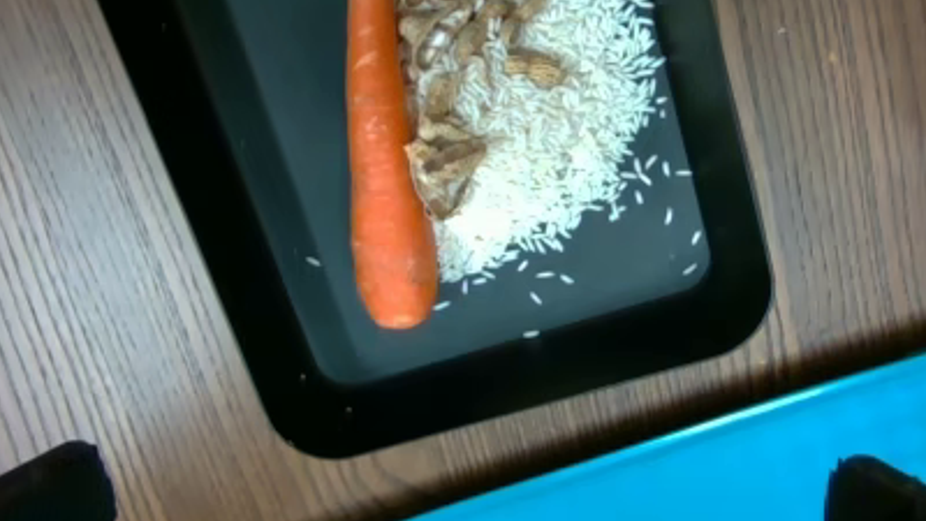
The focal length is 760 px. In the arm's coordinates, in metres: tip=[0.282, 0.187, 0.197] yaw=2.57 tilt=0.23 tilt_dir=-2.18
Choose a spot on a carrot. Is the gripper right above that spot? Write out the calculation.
Carrot: at (392, 241)
Going straight down, the gripper lands at: (464, 203)
Error right in the picture ≈ -0.026 m
Error up in the picture ≈ -0.013 m
Picture right, in the arm's axes = (cos(yaw), sin(yaw)) = (cos(2.57), sin(2.57)) = (-0.841, 0.541)
Picture up, in the arm's axes = (-sin(yaw), cos(yaw)) = (-0.541, -0.841)
Move = error right × picture right + error up × picture up = -0.026 × (-0.841, 0.541) + (-0.013) × (-0.541, -0.841) = (0.029, -0.003) m
Goal = tip + move = (0.282, 0.187) + (0.029, -0.003) = (0.311, 0.184) m
Distance to move = √(0.029² + (-0.003)²) = 0.029 m
Lined up (within 0.02 m)? 0.029 ≥ 0.02, so no
